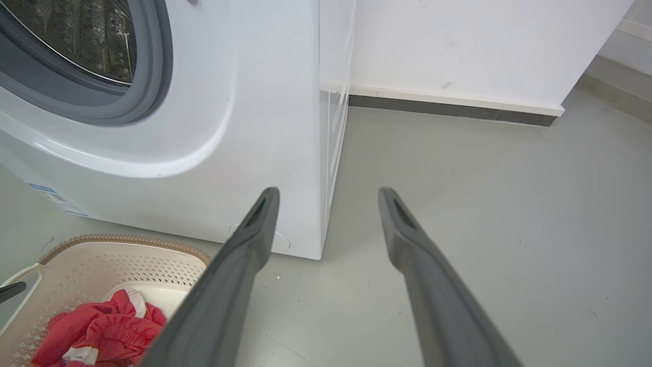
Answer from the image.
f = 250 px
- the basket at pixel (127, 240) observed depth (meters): 0.39
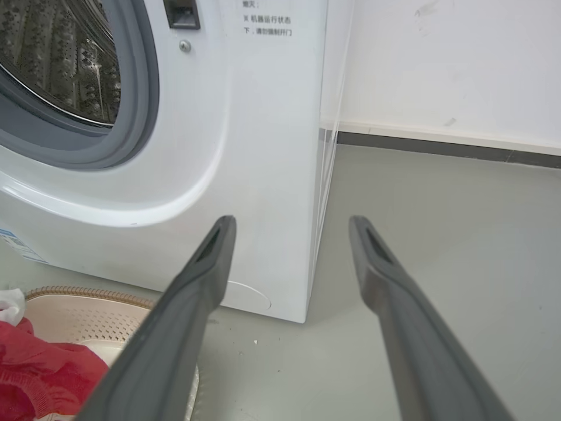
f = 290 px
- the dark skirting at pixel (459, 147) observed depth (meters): 0.80
